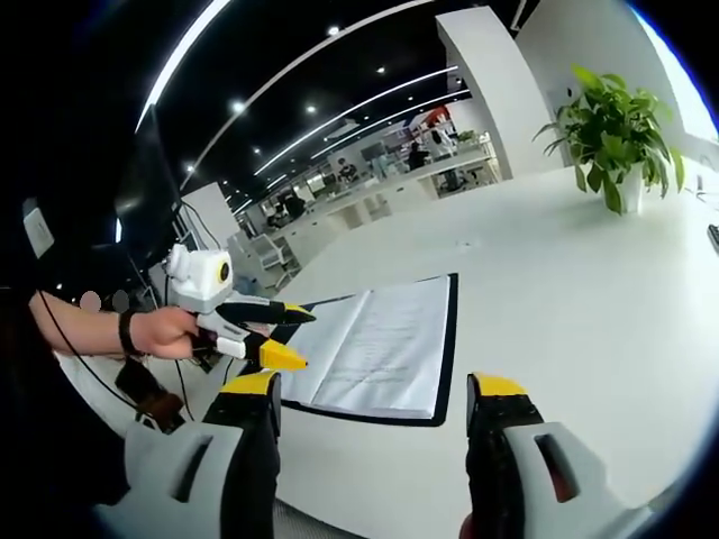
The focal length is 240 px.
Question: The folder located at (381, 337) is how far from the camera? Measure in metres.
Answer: 0.389 m

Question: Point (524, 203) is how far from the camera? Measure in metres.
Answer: 0.610 m

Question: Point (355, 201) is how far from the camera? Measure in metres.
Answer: 2.779 m

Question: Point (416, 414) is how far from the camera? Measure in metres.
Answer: 0.236 m

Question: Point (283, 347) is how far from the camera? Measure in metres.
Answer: 0.229 m

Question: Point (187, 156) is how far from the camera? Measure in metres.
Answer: 2.711 m

